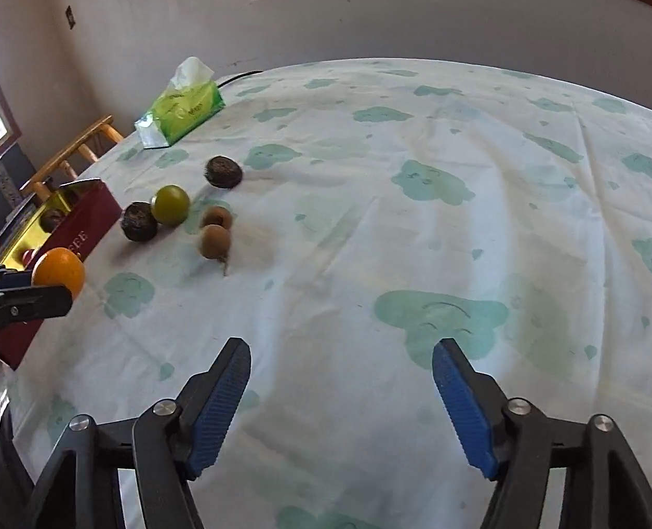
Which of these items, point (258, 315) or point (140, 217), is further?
point (140, 217)

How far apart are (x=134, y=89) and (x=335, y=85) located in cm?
183.4

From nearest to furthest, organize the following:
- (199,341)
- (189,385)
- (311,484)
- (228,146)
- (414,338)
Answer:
(189,385), (311,484), (414,338), (199,341), (228,146)

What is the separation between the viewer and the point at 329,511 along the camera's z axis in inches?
4.07

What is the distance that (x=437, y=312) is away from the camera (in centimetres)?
15.5

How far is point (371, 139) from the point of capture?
28.9cm

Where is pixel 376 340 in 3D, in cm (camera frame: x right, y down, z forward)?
(2.5, 3.8, 15.3)

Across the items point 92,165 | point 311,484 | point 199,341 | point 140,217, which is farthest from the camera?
point 92,165

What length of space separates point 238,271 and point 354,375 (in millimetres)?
107

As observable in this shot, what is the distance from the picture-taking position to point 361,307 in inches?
6.62

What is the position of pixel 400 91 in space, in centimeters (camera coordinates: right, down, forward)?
(9.7, -23.1, 37.2)

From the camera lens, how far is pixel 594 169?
20.0 cm

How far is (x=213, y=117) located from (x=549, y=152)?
1.581ft

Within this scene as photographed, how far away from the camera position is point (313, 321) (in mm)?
169

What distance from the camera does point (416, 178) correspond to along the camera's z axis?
23.4 cm

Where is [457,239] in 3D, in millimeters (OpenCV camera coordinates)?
(80, -16, 184)

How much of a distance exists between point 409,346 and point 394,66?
48.8 centimetres

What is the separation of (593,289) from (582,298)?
0.01 m

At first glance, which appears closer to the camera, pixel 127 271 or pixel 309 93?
pixel 127 271

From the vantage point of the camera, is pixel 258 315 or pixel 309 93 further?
pixel 309 93

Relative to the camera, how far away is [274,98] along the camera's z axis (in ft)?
1.49

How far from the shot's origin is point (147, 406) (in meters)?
0.15

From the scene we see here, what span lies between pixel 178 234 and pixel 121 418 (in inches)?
6.25
